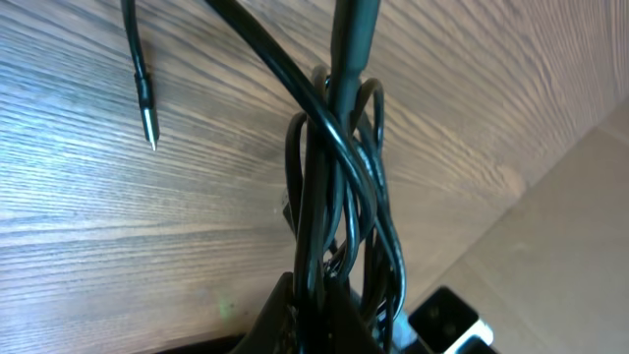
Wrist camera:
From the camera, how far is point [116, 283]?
approximately 25.9 centimetres
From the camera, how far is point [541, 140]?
approximately 52.9 centimetres
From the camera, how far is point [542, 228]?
approximately 66.9 centimetres
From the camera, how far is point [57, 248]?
approximately 21.0 centimetres
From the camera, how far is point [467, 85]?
approximately 32.2 centimetres
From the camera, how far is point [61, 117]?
approximately 16.2 centimetres
